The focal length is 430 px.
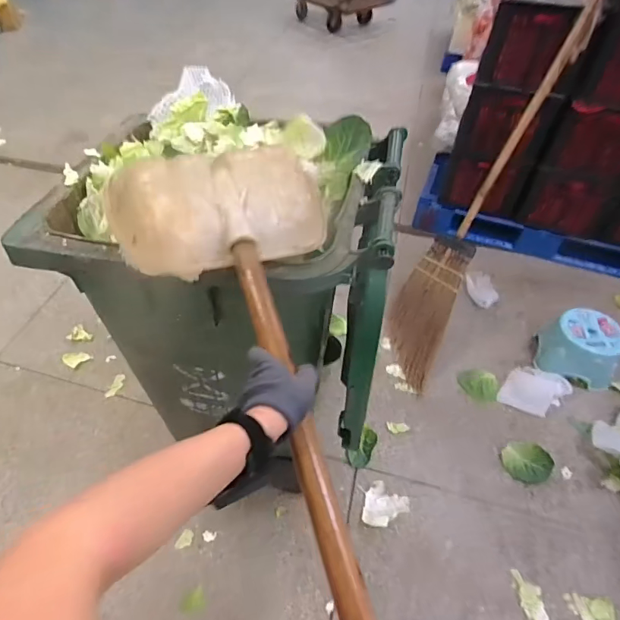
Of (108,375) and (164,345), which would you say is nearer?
(164,345)

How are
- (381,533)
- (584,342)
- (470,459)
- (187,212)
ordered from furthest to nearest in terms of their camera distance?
(584,342) > (470,459) > (381,533) > (187,212)

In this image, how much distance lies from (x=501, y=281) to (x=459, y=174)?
2.077 feet

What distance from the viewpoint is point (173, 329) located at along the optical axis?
89.3 cm

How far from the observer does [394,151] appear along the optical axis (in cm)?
88.7

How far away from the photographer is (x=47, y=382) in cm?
153.6

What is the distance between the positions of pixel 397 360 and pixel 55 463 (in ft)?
4.40

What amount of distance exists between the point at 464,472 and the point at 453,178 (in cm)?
133.6

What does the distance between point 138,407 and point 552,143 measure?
1940 mm

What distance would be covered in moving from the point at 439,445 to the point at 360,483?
1.077 ft

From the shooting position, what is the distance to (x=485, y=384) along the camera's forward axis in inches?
68.14

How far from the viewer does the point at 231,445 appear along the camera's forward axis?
1.214 ft

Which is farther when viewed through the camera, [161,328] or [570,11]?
[570,11]

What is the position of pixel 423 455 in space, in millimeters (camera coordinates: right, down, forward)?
(394, 515, 1578)

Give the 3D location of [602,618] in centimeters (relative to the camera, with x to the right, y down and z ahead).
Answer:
(81.6, 87.2, 131.6)

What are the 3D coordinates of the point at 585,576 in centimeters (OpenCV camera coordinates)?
(80.9, 79.1, 137.7)

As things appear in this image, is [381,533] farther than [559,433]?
No

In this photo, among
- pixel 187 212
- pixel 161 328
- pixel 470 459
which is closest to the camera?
pixel 187 212

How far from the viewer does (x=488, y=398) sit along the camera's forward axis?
1.72 metres

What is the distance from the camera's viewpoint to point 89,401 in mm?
1555

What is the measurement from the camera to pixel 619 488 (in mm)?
1565

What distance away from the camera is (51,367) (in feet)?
5.28

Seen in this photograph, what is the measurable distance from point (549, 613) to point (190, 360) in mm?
1263
